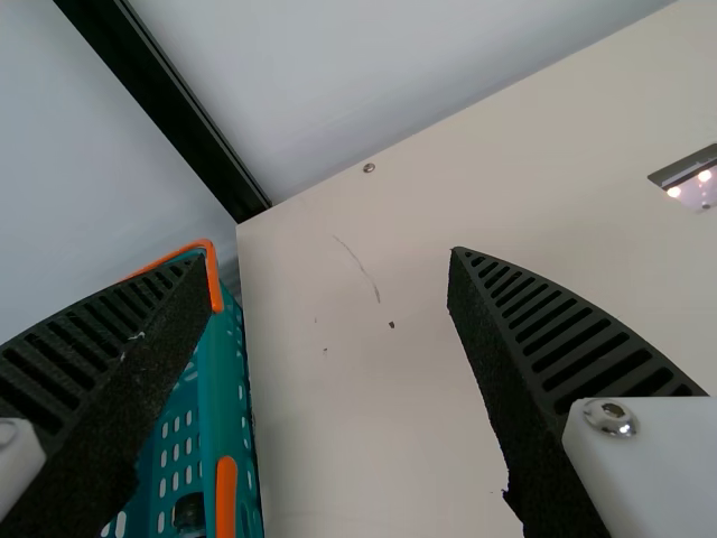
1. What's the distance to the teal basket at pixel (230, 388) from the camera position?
Approximately 31.6 centimeters.
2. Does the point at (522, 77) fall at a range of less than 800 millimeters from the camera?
yes
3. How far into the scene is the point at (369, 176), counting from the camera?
It's about 46.8 centimeters away.
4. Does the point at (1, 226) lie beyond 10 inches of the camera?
yes
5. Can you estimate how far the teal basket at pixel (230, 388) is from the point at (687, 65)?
It comes to 49.0 centimeters.
